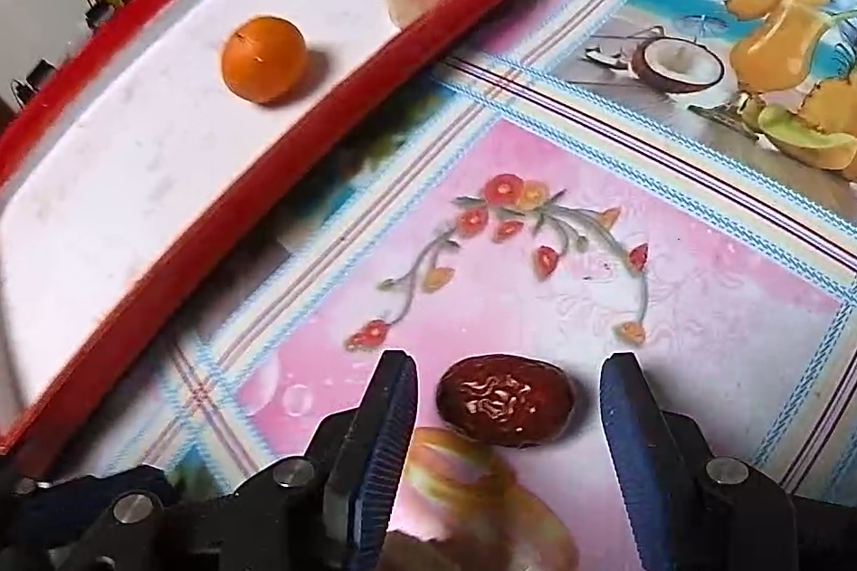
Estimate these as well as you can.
Can you tell how far the wrinkled dark red date @ (501,399) is from the camera? Answer: Approx. 12.1 cm
Calculate the distance from the round orange @ (265,56) to the wrinkled dark red date @ (501,399). Answer: Approx. 15.7 cm
How far away does the round orange @ (265,56) sit from the point where this was shot? Answer: Approx. 19.5 cm
What's the wrinkled dark red date @ (501,399)'s width? Answer: Approx. 2.1 cm
